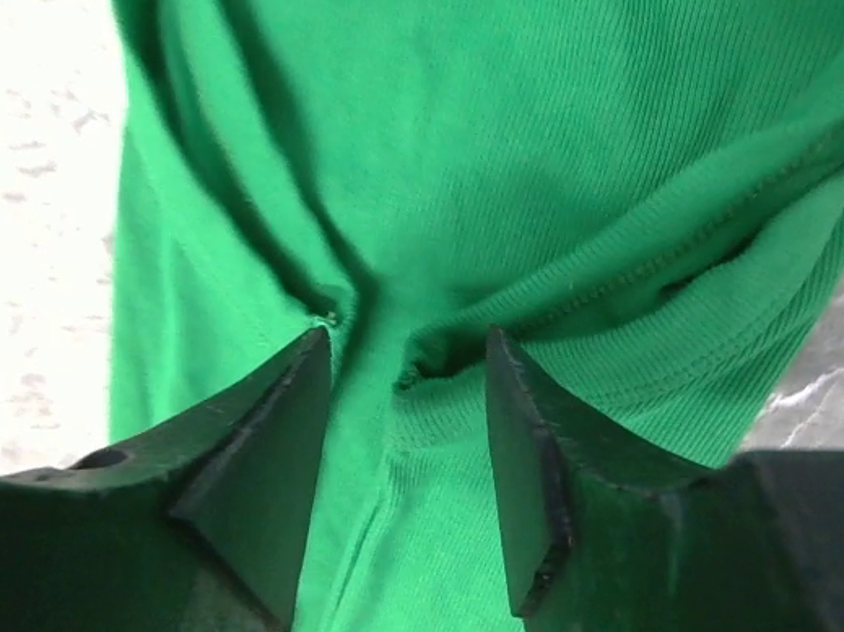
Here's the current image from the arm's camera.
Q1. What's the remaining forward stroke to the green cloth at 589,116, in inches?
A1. 1.7 inches.

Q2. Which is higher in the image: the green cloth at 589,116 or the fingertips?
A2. The green cloth at 589,116.

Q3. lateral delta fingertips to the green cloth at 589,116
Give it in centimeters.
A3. 4.4 centimeters right.

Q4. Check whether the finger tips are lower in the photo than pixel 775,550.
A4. No.

